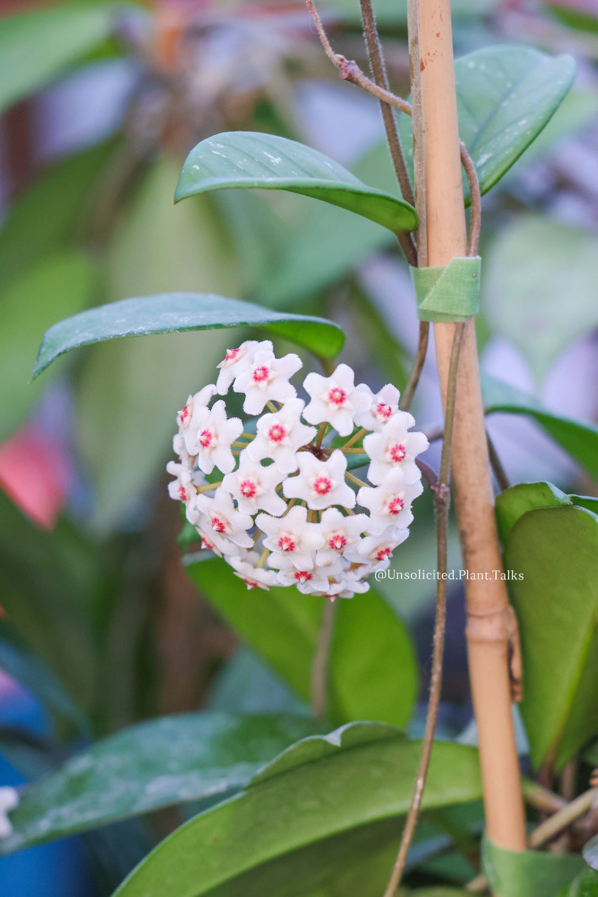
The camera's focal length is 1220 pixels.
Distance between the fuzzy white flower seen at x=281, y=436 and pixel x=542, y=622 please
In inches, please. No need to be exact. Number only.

4

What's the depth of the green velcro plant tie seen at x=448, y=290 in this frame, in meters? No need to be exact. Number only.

0.29

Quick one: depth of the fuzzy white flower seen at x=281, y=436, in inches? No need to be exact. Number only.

11

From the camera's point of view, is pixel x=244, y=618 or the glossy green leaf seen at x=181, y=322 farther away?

pixel x=244, y=618

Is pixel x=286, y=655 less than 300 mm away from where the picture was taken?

no

